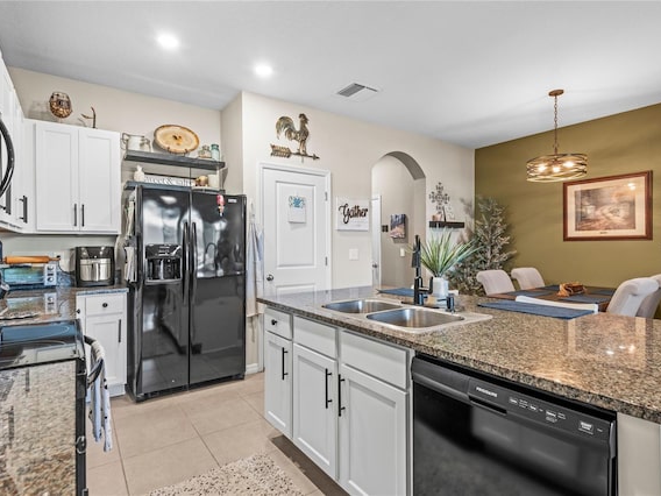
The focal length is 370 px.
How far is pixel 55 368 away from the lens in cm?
107

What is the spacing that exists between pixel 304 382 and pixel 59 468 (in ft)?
5.22

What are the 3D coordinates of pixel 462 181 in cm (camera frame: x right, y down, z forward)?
(202, -102, 569)

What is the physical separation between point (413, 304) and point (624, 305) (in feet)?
5.94

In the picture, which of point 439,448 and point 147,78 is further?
point 147,78

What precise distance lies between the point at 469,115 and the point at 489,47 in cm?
155

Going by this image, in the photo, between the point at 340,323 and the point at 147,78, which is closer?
the point at 340,323

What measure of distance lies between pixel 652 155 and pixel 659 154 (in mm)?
60

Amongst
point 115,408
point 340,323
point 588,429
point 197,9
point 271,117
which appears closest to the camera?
point 588,429

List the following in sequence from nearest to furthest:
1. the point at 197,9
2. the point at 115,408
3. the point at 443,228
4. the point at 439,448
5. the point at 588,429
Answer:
the point at 588,429
the point at 439,448
the point at 197,9
the point at 115,408
the point at 443,228

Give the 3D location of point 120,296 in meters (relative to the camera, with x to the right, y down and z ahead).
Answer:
(-1.77, 0.41, 3.13)

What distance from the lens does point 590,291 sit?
3900 millimetres

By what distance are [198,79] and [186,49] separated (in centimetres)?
51

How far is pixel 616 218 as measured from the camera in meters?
4.35

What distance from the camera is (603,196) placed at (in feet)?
14.6

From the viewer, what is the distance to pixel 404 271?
612cm

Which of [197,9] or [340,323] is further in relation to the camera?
[197,9]

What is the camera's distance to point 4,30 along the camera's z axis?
2653mm

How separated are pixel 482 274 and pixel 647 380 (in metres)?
3.11

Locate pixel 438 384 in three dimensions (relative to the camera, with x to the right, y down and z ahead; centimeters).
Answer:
(37, 47, 129)

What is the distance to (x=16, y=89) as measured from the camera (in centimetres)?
319

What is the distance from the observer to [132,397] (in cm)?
313

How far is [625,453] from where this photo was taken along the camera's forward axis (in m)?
0.87
